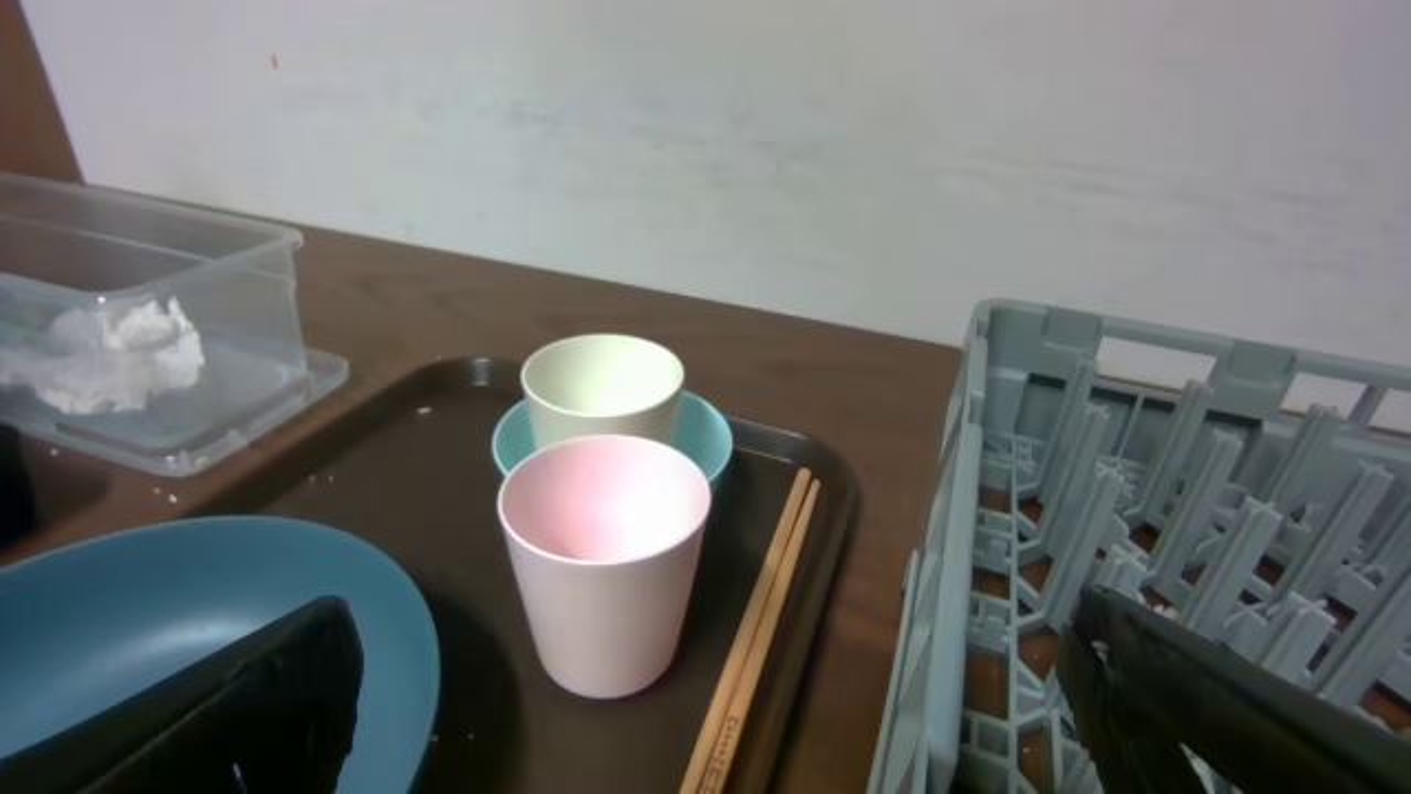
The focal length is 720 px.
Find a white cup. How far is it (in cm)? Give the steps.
Location: (605, 378)
Endpoints: (526, 392), (680, 386)
Span in pixels = √((680 - 526)² + (392 - 386)²) = 154 px
Real span ≈ 7.1 cm
Distance = focal length · real span / span in pixels = 720 · 7.1 / 154 = 33.2 cm
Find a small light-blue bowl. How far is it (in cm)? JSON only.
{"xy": [702, 428], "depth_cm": 37.9}
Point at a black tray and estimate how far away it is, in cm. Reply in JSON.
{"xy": [389, 475], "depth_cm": 40.1}
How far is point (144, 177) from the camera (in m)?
0.848
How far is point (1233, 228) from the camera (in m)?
0.496
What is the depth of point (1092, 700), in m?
0.088
